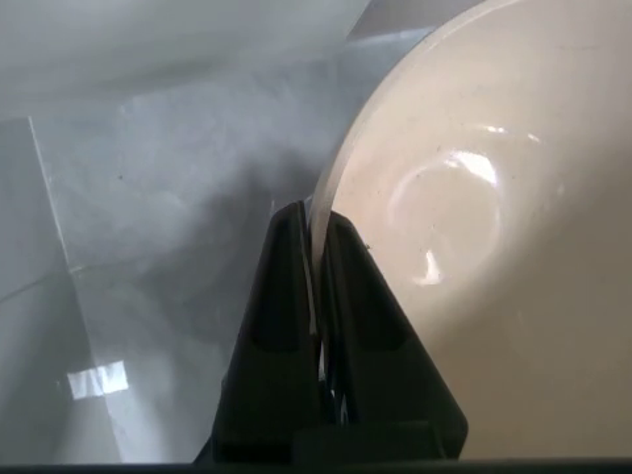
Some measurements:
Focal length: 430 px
Tell me the distance between the camera and the point at (167, 300). It's 68.8 cm away.
Where along the depth axis is the point at (128, 231), counting from the camera? Roughly 66.4 cm from the viewpoint.
Please report the distance between the lens and the point at (345, 100). 67.2 cm.
I want to know how far the point at (248, 148) is from the camera. It's about 66.5 cm away.
What's the length of the vector from the point at (345, 100) to the point at (232, 149)? ~19.1 cm
